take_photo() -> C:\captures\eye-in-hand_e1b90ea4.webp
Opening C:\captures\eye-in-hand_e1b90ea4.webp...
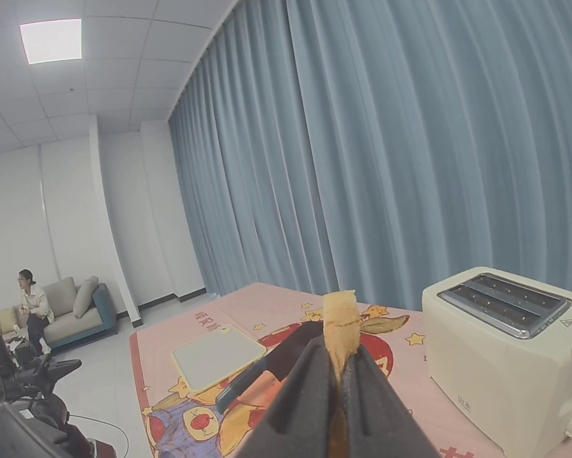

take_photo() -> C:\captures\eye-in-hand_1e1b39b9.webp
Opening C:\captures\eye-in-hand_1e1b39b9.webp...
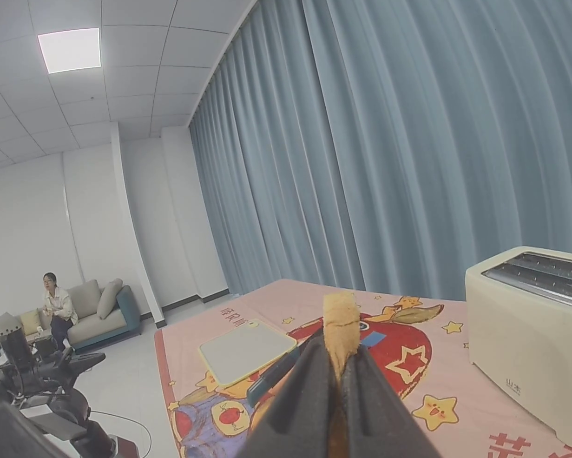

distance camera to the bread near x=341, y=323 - 0.083 meters
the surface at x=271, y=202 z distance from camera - 2.039 meters
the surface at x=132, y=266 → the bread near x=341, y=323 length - 4.137 meters
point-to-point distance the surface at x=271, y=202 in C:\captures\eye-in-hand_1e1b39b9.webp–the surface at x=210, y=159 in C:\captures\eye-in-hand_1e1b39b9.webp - 1.653 meters
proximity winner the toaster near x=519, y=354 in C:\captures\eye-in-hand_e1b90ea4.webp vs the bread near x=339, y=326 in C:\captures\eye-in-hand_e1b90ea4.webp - The bread
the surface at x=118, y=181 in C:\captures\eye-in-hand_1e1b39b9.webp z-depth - 3.041 meters
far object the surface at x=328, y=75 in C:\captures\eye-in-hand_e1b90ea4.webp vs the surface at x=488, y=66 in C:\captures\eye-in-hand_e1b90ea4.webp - The surface at x=328, y=75 in C:\captures\eye-in-hand_e1b90ea4.webp
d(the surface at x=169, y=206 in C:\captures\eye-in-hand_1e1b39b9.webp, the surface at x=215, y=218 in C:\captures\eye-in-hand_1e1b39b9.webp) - 0.911 meters
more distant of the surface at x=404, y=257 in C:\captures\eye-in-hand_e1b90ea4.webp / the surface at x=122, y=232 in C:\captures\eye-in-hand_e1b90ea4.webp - The surface at x=122, y=232 in C:\captures\eye-in-hand_e1b90ea4.webp
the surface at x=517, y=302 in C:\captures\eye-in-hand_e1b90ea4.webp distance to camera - 0.185 meters
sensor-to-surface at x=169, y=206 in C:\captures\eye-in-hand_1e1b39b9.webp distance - 3.858 meters
